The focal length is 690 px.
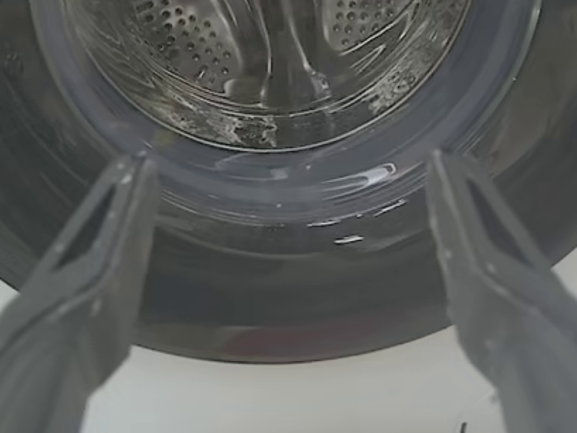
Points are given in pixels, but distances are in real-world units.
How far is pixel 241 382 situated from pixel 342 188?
7.28 inches

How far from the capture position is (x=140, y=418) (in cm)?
58.6

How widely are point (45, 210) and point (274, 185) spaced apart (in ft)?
0.516

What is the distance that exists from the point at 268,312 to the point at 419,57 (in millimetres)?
208

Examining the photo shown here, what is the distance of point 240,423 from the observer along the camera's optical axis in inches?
23.72

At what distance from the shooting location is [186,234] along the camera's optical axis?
467mm

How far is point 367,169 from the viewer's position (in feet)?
1.655

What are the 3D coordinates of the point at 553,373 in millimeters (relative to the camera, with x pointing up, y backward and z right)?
(-14, -65, 24)

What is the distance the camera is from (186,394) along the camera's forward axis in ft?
1.892

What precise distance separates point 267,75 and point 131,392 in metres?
0.274

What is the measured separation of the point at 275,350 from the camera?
0.502 metres

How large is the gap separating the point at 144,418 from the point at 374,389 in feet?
0.620

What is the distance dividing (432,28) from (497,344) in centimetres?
42.8

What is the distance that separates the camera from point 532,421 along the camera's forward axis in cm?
6.5

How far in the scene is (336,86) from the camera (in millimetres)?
493

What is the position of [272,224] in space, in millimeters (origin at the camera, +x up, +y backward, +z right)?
(-6, -487, -11)

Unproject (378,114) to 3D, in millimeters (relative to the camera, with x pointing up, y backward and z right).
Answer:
(75, -506, 66)

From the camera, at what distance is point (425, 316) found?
1.619 ft
